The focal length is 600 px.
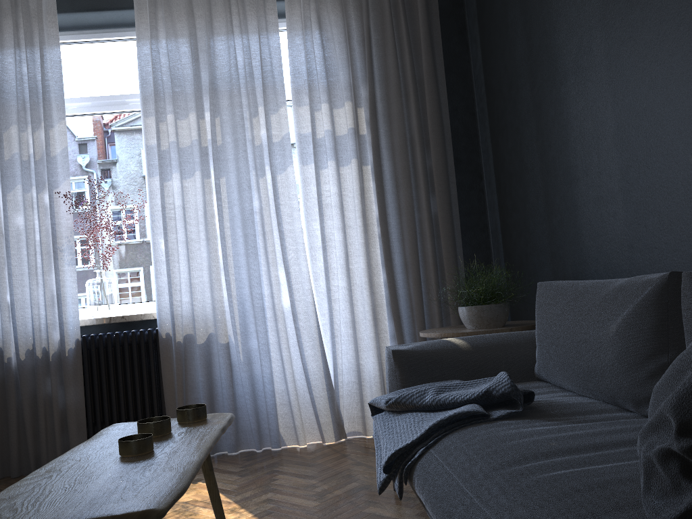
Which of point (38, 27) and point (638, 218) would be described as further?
point (38, 27)

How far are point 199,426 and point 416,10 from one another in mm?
3122

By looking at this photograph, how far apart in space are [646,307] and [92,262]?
10.8 feet

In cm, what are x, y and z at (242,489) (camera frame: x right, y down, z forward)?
(-46, 99, 268)

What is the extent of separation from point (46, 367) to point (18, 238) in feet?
2.45

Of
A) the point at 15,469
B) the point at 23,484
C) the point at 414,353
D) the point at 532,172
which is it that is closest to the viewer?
the point at 23,484

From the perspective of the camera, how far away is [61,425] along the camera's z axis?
335cm

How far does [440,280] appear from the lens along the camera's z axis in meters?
3.60

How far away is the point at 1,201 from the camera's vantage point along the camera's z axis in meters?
3.42

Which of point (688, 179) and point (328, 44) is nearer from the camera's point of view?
point (688, 179)

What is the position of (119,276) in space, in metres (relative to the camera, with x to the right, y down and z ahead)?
(-1.45, 0.04, 3.83)

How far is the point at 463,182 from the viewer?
12.5 ft

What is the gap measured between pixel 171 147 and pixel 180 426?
2460 millimetres

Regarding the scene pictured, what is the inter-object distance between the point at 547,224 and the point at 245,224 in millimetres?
1653

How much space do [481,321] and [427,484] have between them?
1.32 metres

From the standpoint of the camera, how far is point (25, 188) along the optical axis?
11.1 ft

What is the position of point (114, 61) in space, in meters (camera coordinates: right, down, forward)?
(-1.51, -1.35, 3.90)

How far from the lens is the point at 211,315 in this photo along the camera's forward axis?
347 centimetres

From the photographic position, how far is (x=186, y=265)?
3.48 metres

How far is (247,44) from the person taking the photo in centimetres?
354

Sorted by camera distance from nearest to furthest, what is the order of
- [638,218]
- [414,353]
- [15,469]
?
[638,218]
[414,353]
[15,469]

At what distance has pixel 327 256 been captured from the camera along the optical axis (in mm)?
3492

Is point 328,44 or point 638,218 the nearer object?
point 638,218
